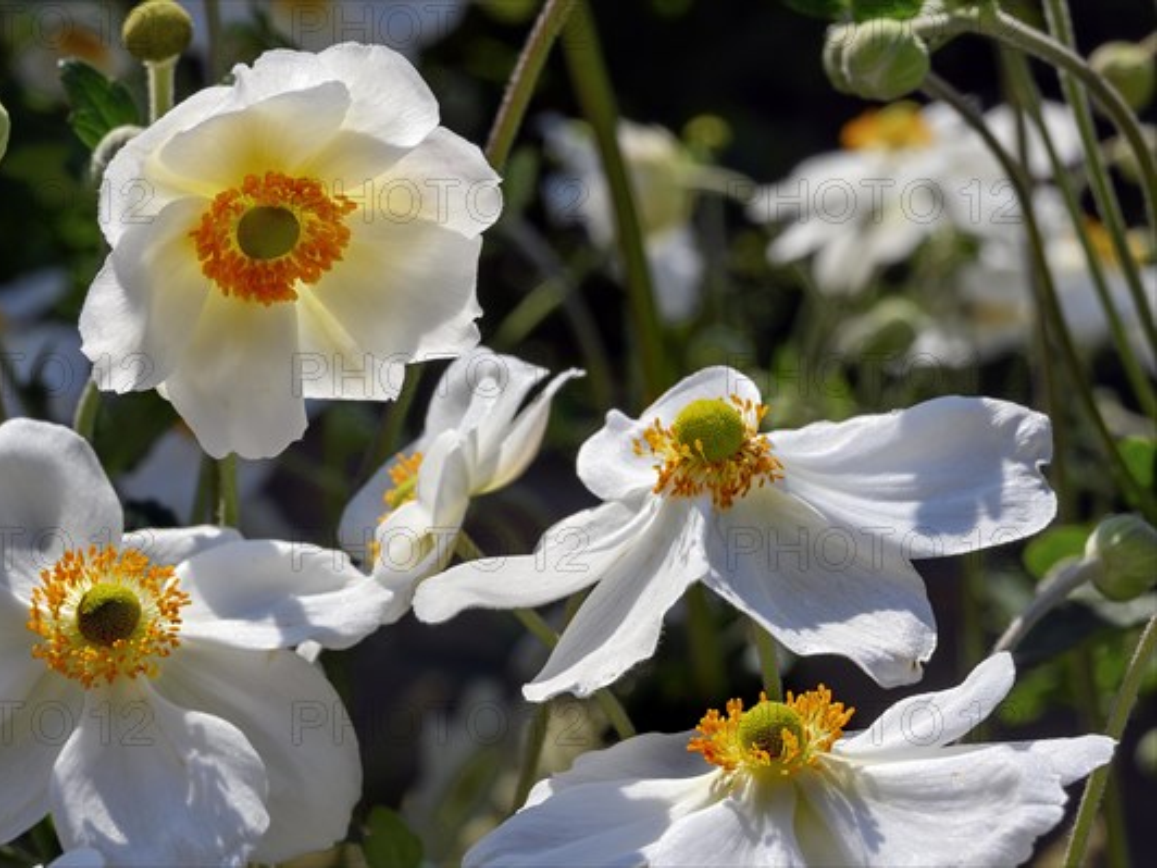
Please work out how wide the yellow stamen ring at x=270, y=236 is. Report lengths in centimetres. 2.2 centimeters
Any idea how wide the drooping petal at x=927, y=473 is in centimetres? 2.1 centimeters
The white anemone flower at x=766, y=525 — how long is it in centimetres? 8.4 centimeters
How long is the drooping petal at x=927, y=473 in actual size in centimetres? 3.4 centimeters
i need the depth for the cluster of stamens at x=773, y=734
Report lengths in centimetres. 40.2 centimeters
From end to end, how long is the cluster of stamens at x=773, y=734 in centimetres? 2.1 centimeters
